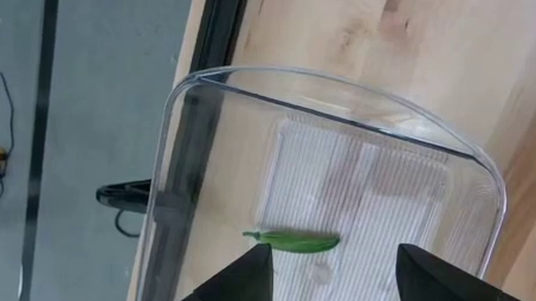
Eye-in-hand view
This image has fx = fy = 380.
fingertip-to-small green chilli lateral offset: Left: 1.4 centimetres
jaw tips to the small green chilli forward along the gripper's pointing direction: 15.5 centimetres
